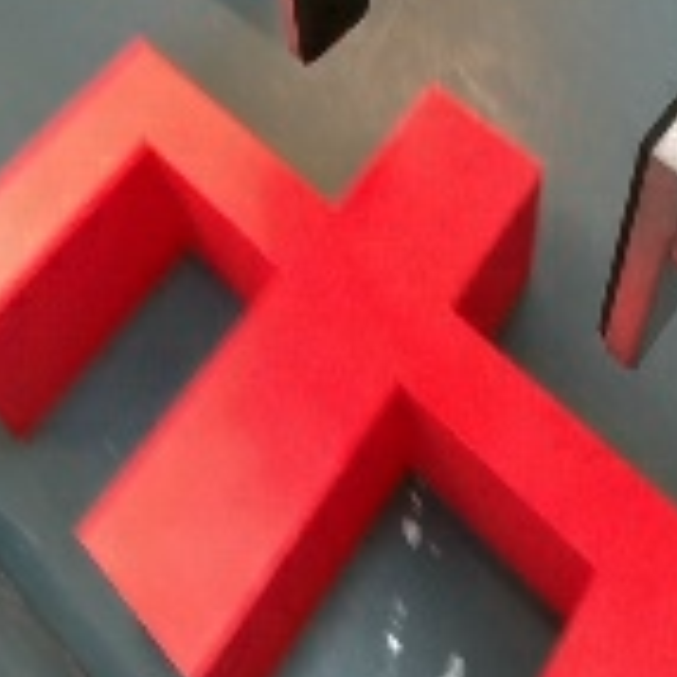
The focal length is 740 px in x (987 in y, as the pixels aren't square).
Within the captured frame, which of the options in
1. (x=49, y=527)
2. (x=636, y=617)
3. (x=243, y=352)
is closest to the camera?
(x=636, y=617)

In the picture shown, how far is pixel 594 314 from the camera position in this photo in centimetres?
17.0

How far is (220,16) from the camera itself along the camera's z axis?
226 mm

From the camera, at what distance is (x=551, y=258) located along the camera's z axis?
17.8 cm

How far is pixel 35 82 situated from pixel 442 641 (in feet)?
0.552

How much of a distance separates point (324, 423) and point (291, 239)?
32mm

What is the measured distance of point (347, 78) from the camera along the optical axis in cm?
21.0

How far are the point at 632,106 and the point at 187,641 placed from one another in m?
0.150

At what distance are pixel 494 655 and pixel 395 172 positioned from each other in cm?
7.7

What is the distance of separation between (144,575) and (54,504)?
5.1cm

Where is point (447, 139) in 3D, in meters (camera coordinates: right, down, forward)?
(0.024, -0.032, 0.158)

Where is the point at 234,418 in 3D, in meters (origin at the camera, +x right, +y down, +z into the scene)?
(-0.019, 0.011, 0.140)

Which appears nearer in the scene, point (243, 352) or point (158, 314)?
point (243, 352)

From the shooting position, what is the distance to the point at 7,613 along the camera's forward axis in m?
0.150

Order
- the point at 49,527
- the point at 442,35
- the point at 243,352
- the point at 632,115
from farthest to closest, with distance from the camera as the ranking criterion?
1. the point at 442,35
2. the point at 632,115
3. the point at 49,527
4. the point at 243,352

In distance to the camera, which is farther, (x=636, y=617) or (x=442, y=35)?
(x=442, y=35)

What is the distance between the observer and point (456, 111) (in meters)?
0.160

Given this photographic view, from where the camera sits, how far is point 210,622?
12.7 centimetres

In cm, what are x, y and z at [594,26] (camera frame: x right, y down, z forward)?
(7.4, -6.8, 20.5)

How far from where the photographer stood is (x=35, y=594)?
6.52 inches

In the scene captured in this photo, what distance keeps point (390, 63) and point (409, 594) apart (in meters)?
0.114

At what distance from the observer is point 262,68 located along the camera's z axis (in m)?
0.215
